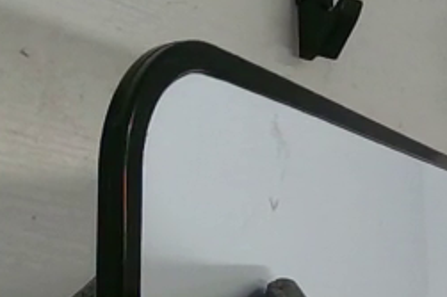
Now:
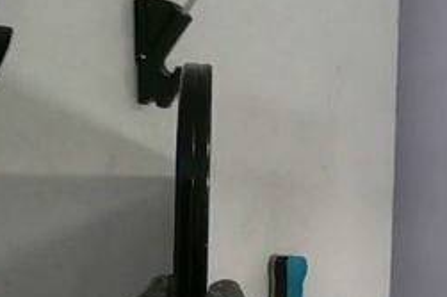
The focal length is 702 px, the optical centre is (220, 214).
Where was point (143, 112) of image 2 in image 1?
out of view
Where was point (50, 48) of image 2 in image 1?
[390, 43]
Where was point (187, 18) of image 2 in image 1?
out of view
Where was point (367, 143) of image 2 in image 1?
out of view
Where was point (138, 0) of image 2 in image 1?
out of view
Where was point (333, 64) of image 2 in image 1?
out of view
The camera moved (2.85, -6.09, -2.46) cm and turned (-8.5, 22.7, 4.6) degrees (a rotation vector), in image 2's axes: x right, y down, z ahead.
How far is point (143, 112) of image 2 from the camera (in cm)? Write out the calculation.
Same point in image 1: out of view, so can't triangulate
Depth ~ 48.0 cm
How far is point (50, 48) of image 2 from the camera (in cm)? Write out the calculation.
Same point in image 1: (390, 43)
Lens distortion: small
Corrected for the turn = (390, 43) rotated by (8.5, -22.7, -4.6) degrees = (90, -73)
Parallax in y = -73 - 48 = -121 px
Pixels from centre = -73 - 214 = -287 px
Depth = (focal length * move down - pixels from centre * move ahead) / parallax = (702 * (-6.09) - (-287) * (-2.46)) / (-121) = (-4275.18 - 706.02) / (-121) = -4981.2 / (-121) = 41.2 cm
